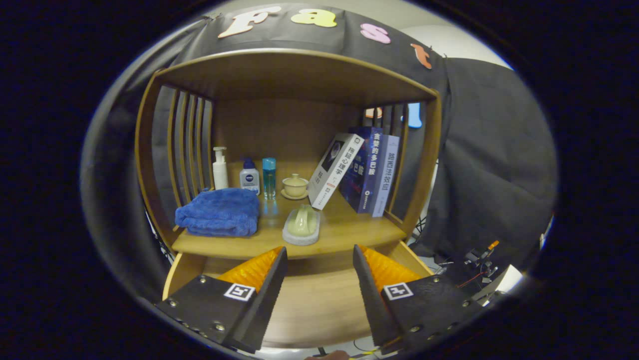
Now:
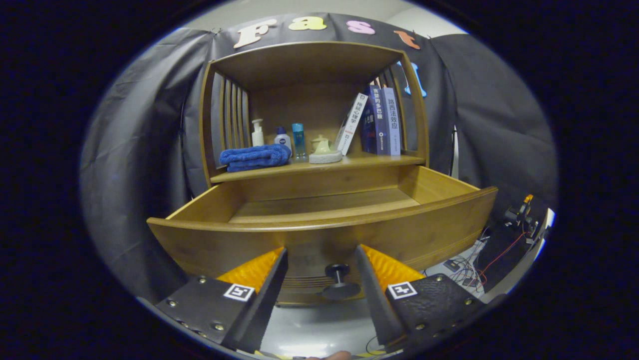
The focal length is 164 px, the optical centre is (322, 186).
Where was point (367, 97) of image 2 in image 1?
[363, 141]
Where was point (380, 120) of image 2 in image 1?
[370, 177]
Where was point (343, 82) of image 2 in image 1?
[333, 103]
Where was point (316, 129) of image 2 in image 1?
[291, 161]
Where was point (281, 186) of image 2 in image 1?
hidden
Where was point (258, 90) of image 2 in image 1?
[227, 100]
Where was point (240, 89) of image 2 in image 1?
[203, 99]
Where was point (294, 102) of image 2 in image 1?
[270, 122]
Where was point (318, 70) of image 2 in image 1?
[310, 89]
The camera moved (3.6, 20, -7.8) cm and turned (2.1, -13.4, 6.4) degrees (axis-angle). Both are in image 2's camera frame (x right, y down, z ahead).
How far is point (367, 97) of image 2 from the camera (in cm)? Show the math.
Match in image 1: (363, 141)
Lens distortion: too large to triangulate
Depth ~ 46.5 cm
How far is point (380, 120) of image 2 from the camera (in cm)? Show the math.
Match in image 1: (370, 177)
Lens distortion: too large to triangulate
Depth ~ 45.9 cm
